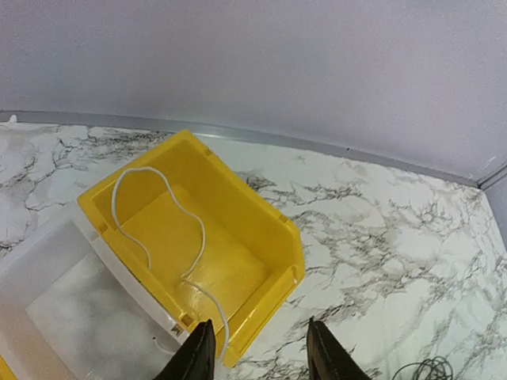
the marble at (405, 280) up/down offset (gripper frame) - 16.4 cm down
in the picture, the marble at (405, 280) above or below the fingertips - above
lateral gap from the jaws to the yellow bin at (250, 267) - 1.0 cm to the left
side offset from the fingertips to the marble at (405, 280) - 21.2 cm to the right
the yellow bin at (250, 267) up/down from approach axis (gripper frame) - 9.5 cm down
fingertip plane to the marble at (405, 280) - 19.0 cm
